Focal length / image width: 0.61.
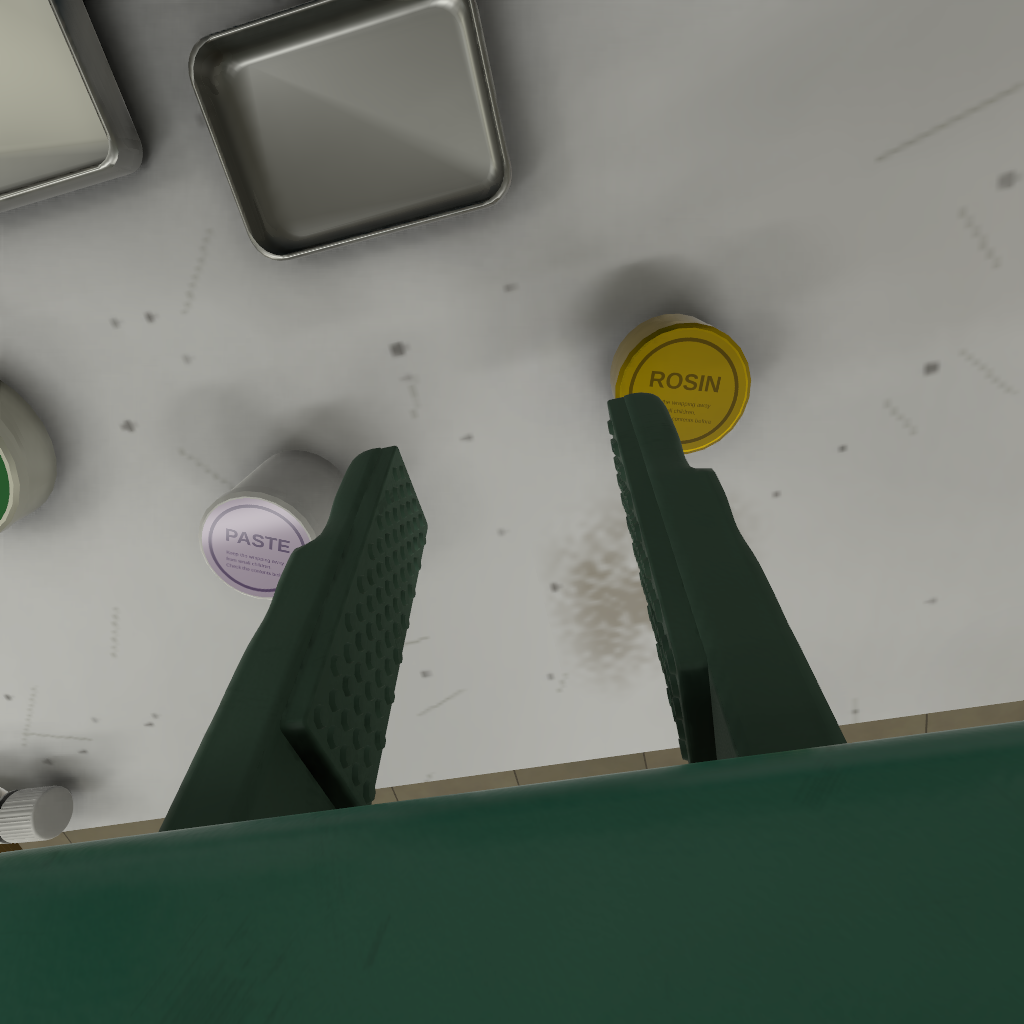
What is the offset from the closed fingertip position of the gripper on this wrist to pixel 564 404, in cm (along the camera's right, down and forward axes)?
(1.6, -1.7, 4.6)

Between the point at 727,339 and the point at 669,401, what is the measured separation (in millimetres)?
21

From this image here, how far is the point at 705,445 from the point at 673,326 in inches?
1.31

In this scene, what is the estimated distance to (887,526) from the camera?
0.203 meters

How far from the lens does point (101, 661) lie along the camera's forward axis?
242 millimetres

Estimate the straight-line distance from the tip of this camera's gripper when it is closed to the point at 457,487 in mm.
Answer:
63

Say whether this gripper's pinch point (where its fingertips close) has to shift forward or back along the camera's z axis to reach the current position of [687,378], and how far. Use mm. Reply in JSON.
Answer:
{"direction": "forward", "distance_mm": 19}

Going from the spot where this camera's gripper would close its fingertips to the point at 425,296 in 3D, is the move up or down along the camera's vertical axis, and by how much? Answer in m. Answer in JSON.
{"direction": "up", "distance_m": 0.045}

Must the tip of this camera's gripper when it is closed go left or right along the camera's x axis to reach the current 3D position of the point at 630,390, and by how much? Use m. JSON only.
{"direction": "right", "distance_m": 0.031}

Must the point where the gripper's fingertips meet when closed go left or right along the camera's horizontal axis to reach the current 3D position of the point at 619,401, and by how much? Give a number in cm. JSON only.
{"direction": "right", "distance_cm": 2.1}

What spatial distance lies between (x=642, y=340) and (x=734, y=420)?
0.033m

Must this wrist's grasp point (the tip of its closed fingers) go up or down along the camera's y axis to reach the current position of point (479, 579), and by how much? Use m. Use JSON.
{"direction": "down", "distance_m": 0.039}

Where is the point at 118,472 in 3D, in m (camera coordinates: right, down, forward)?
(-0.129, -0.013, 0.209)

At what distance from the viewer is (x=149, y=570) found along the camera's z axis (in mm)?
224

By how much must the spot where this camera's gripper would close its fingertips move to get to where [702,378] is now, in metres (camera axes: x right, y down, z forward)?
(0.049, -0.019, 0.019)

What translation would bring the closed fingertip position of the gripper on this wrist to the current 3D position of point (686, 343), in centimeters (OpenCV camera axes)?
(4.4, -2.7, 1.6)

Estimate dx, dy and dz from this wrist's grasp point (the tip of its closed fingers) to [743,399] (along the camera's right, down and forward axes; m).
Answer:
(0.060, -0.014, 0.021)

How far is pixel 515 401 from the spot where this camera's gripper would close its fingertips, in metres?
0.050

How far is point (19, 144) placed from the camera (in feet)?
0.551

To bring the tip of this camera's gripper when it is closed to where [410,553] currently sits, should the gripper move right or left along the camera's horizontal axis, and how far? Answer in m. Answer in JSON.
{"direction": "left", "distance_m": 0.020}
